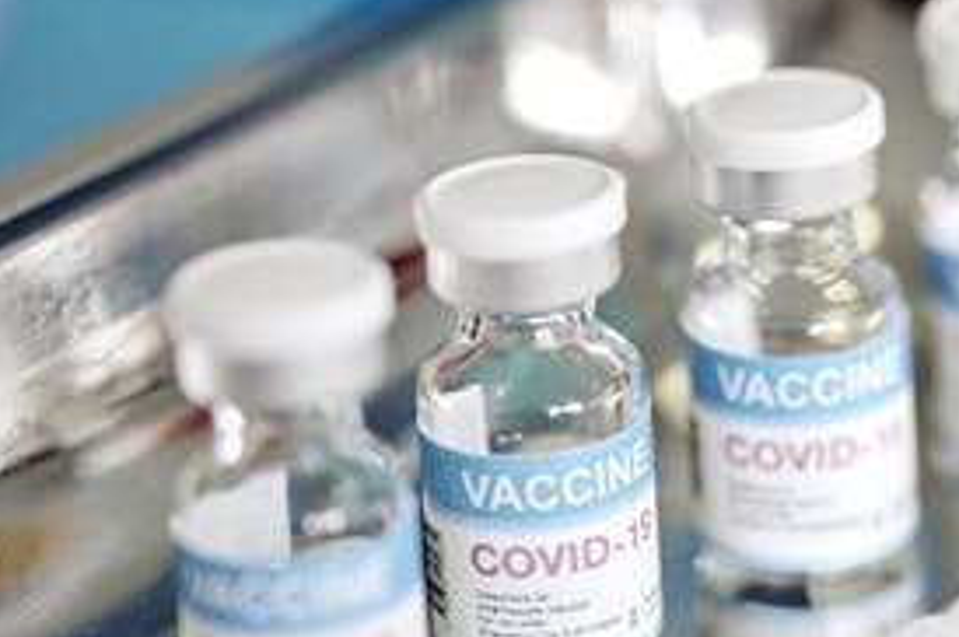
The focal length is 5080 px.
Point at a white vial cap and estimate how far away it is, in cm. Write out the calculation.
Position in the image: (278, 323)
Opposite edges: (166, 330), (393, 313)
Size in the image = sqrt((393 - 166)^2 + (330 - 313)^2) = 228 px
Physical size ≈ 1.4 cm
Depth = focal length * physical size / size in the image = 5080 * 1.4 / 228 = 31.2 cm
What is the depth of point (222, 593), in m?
0.320
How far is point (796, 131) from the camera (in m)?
0.349
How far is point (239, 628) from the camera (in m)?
0.321
